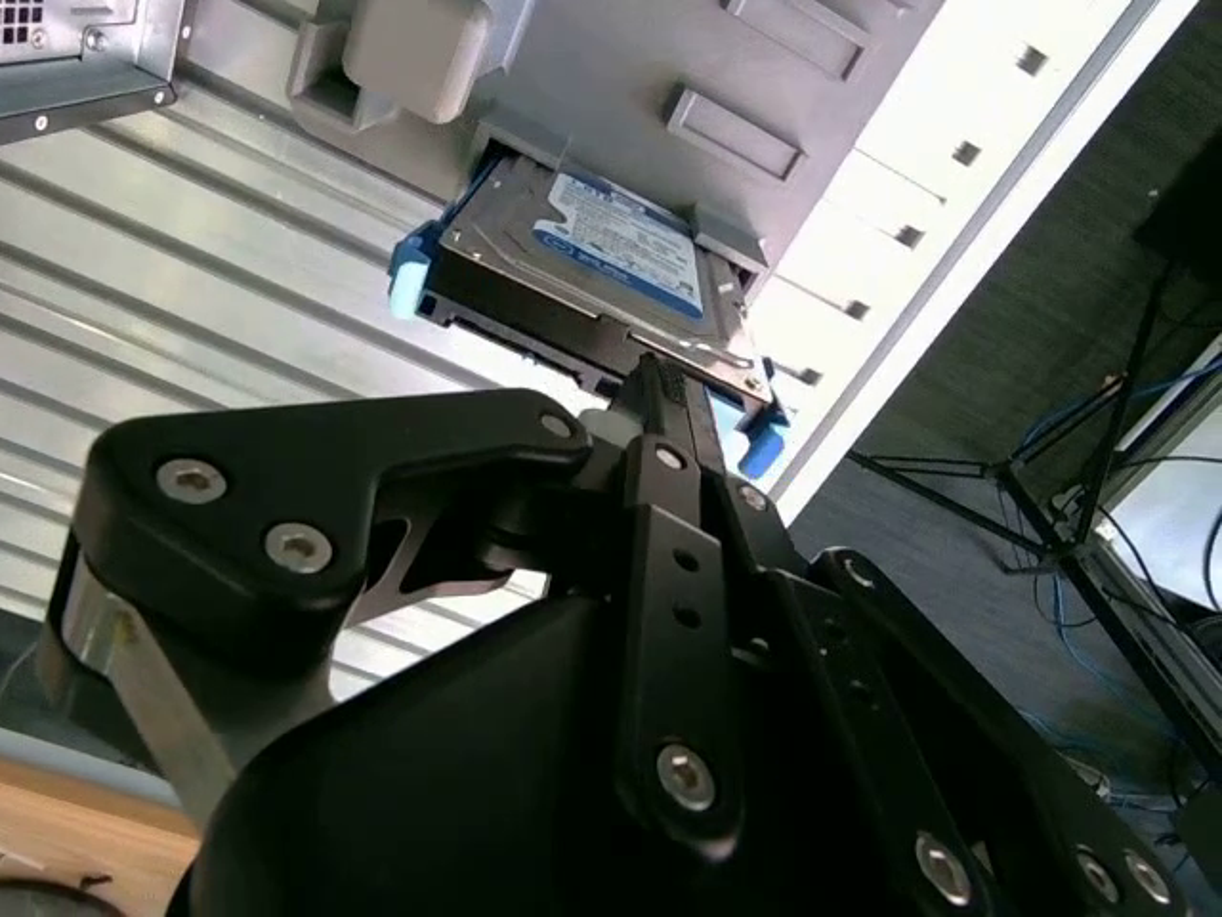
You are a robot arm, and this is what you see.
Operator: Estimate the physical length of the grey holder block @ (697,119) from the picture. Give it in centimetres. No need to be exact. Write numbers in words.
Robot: six centimetres
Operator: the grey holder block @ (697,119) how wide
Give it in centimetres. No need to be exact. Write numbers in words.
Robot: two centimetres
